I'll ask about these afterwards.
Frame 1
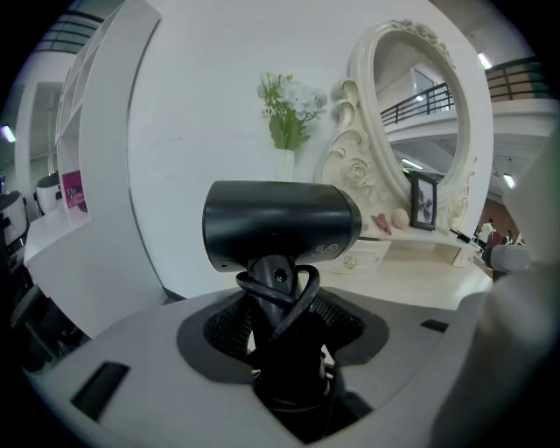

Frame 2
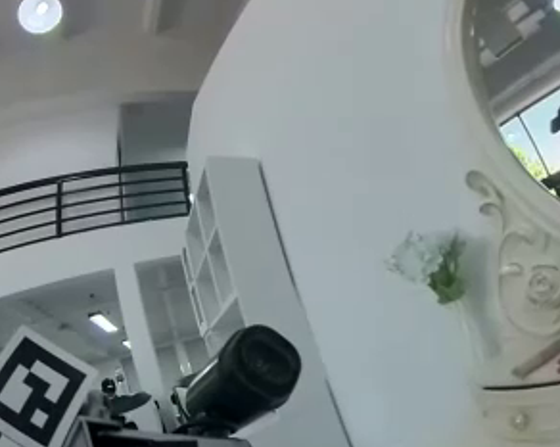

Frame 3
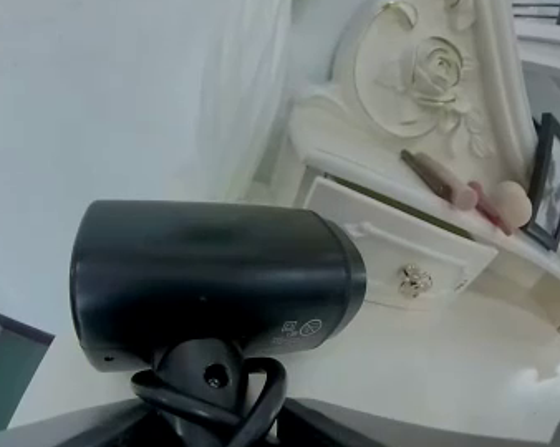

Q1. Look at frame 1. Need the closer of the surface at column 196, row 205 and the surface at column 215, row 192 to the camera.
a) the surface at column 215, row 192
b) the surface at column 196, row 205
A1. a) the surface at column 215, row 192

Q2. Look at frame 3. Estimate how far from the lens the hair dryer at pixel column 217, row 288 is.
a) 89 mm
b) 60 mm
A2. a) 89 mm

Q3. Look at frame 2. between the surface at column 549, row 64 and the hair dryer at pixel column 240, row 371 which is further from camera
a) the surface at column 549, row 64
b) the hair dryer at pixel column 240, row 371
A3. a) the surface at column 549, row 64

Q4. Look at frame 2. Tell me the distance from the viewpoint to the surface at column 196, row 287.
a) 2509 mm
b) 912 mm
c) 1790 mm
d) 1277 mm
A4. c) 1790 mm

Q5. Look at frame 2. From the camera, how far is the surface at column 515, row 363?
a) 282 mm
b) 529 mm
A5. a) 282 mm

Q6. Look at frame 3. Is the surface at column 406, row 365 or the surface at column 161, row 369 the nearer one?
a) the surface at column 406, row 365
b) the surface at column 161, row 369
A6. b) the surface at column 161, row 369

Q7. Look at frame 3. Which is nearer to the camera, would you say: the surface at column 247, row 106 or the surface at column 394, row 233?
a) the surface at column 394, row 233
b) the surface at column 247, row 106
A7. a) the surface at column 394, row 233

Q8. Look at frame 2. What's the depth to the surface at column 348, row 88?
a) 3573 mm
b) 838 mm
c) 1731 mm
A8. b) 838 mm

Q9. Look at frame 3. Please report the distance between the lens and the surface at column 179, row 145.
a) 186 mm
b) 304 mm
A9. b) 304 mm

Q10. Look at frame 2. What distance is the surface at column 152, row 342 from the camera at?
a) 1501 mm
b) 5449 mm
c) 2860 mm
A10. c) 2860 mm

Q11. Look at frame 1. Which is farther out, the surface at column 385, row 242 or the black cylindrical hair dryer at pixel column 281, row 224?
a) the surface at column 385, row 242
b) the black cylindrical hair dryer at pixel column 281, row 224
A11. a) the surface at column 385, row 242

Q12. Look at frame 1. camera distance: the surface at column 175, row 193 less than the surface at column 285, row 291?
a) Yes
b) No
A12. b) No

